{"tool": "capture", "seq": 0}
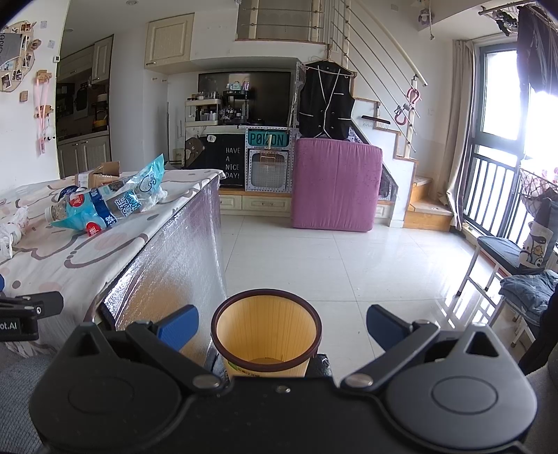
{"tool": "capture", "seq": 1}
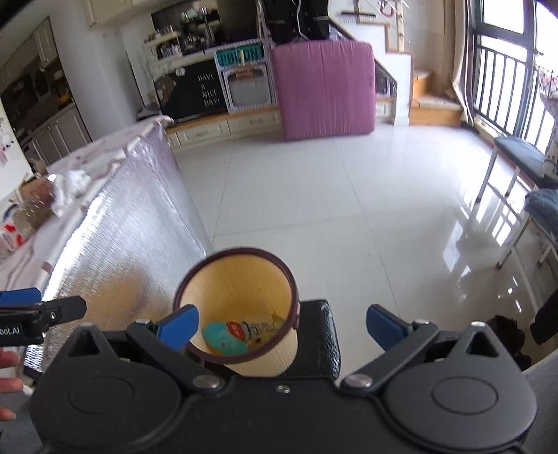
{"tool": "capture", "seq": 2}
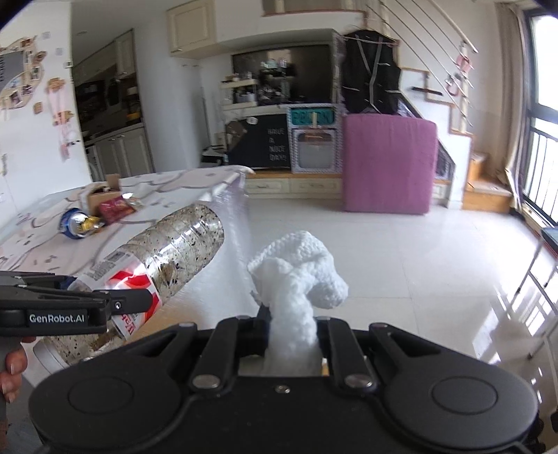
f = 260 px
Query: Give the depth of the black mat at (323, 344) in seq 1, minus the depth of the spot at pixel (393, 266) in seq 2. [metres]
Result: -0.78
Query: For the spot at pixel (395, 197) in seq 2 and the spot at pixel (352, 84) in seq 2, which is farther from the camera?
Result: spot at pixel (395, 197) in seq 2
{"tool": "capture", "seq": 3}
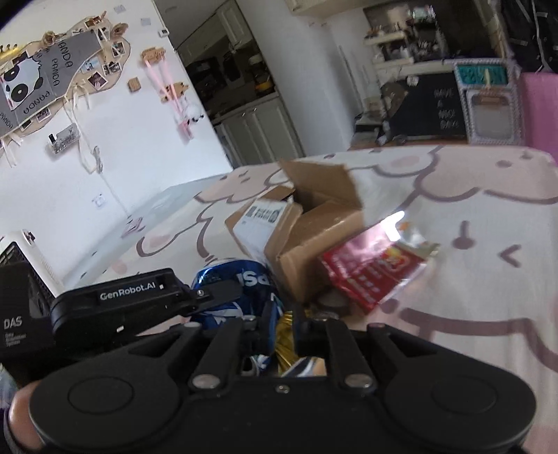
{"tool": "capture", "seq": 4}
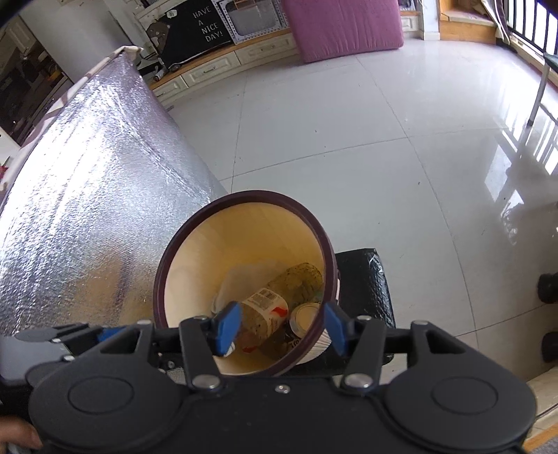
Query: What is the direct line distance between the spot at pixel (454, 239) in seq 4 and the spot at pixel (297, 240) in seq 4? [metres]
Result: 0.62
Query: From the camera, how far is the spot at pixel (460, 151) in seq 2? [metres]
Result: 1.70
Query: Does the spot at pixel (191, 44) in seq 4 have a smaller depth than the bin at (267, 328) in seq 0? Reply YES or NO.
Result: NO
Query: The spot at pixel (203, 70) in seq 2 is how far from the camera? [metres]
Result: 2.15
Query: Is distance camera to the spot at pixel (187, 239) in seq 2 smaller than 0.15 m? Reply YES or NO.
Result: NO
